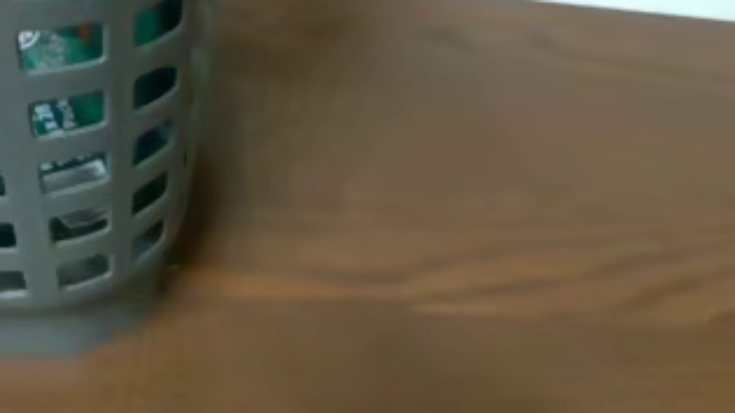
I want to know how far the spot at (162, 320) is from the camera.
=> Approximately 32.2 centimetres.
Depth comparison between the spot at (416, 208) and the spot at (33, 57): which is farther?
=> I'd go with the spot at (416, 208).
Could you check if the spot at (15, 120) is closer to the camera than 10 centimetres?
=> No
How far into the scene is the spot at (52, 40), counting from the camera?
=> I'd say 20.9 centimetres.
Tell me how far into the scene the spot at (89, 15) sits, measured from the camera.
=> About 19.6 centimetres.
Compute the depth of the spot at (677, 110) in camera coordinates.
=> It's roughly 49.8 centimetres from the lens.
